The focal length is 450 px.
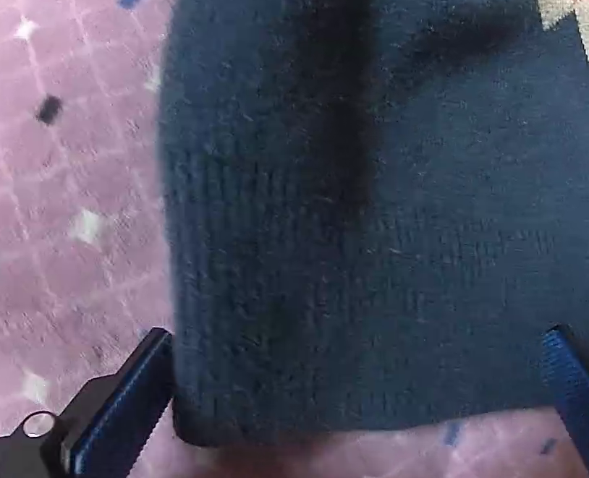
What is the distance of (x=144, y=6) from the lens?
13.3 centimetres

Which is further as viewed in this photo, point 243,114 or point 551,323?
point 551,323

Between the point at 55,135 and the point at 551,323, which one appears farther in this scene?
the point at 551,323

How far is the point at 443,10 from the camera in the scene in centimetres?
15.5

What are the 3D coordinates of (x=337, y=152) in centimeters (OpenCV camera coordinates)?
(1.2, -2.5, 12.8)

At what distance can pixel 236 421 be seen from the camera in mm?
113

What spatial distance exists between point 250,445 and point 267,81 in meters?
0.103

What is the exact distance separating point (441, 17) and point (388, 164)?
7.0 centimetres

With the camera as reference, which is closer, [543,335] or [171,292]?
[171,292]

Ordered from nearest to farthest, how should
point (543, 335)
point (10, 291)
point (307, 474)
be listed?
point (10, 291)
point (307, 474)
point (543, 335)

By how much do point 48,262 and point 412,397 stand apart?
0.117 meters

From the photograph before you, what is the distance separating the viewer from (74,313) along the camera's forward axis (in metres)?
0.109

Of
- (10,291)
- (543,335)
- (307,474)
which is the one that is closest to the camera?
(10,291)

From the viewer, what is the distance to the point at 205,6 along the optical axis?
115mm

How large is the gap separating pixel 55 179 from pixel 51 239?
0.017 meters

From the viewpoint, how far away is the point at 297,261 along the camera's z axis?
0.398 ft

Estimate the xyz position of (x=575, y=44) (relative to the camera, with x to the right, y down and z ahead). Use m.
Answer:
(0.153, -0.107, 0.195)

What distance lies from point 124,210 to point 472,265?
11.4cm

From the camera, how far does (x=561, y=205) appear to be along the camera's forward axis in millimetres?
167

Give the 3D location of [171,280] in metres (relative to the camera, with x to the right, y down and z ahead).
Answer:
(-0.032, 0.011, 0.113)

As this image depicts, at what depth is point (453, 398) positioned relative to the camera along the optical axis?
13.9 cm

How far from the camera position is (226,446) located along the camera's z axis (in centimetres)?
12.0

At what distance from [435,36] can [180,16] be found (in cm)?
9.7
